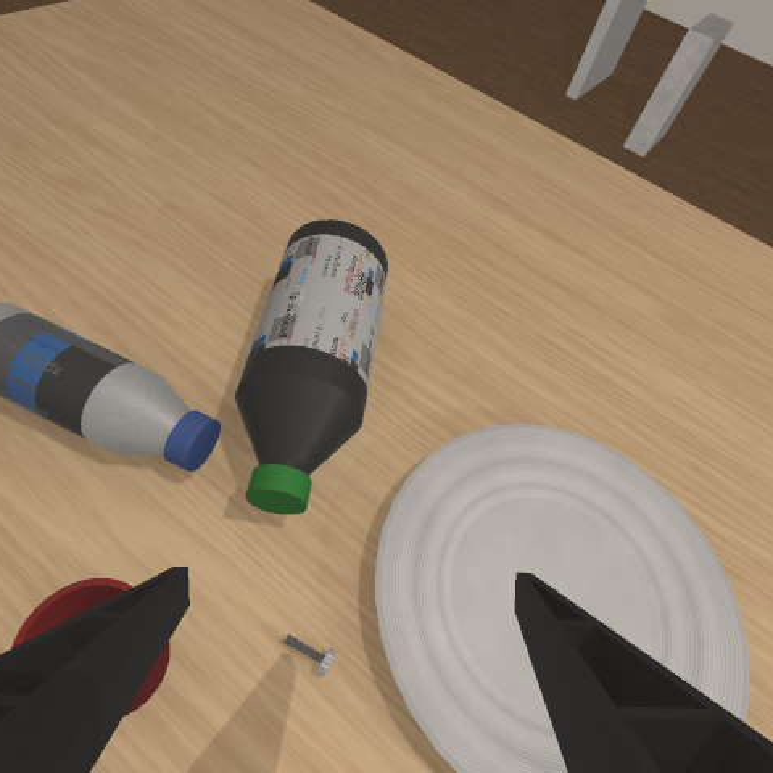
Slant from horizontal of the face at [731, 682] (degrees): 20
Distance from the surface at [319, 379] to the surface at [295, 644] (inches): 4.9
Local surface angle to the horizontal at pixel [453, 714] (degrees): 20
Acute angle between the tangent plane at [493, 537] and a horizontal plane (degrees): 0
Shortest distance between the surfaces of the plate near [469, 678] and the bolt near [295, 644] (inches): 0.9
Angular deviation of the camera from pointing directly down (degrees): 36
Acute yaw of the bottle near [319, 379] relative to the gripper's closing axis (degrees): 85
